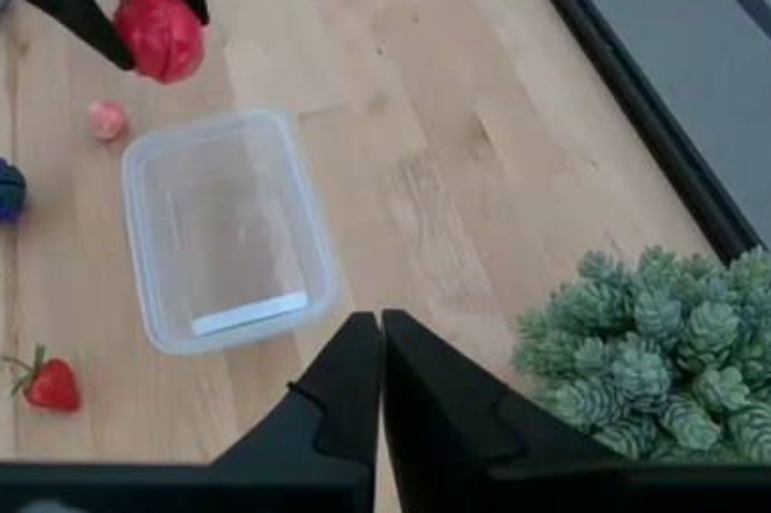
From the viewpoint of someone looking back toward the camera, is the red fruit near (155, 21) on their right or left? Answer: Right.
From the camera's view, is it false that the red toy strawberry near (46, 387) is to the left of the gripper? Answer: No.
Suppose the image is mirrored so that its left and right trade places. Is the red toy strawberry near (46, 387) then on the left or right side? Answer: Right.
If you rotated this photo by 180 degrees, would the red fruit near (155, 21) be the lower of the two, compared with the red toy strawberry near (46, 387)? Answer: Yes.
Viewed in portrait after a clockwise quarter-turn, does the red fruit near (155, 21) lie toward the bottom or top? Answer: Top.
